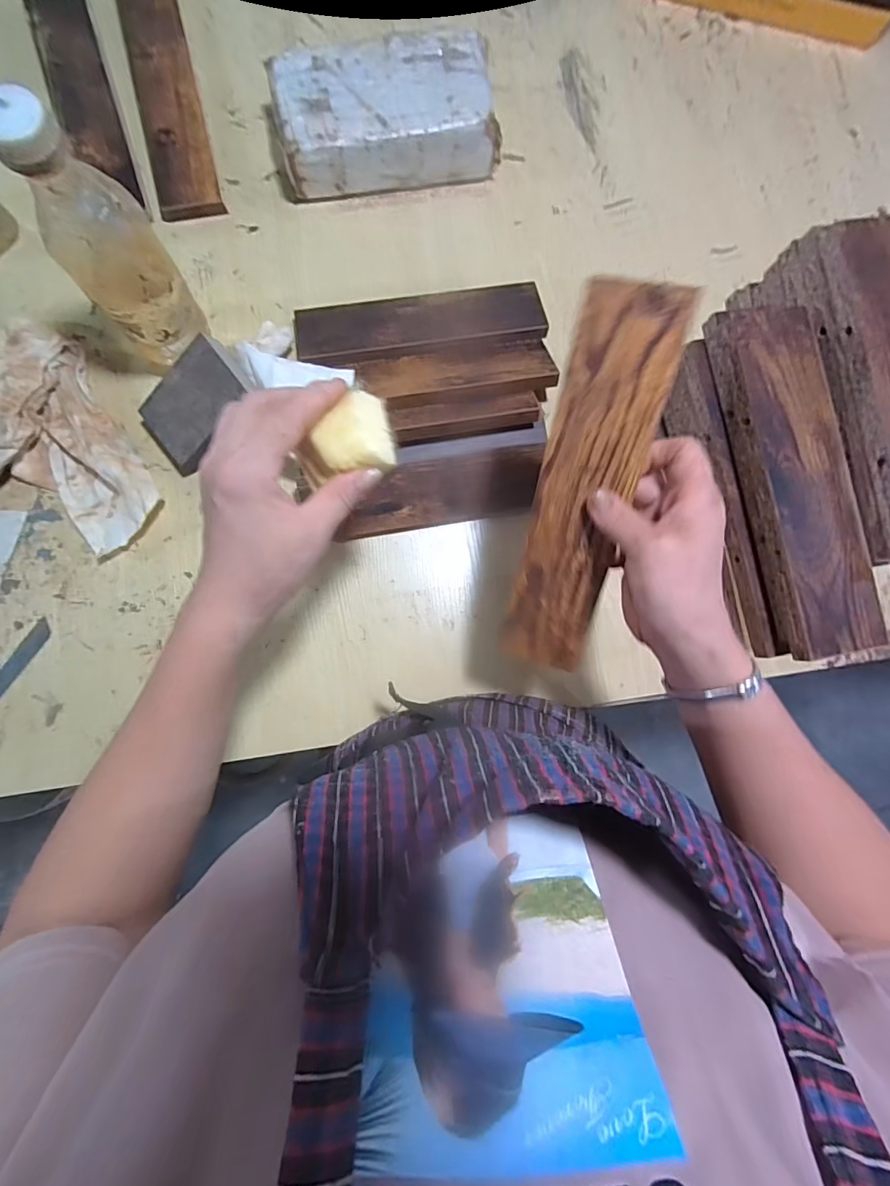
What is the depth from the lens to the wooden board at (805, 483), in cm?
34.5
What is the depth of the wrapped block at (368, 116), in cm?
46.9
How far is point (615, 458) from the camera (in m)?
0.306
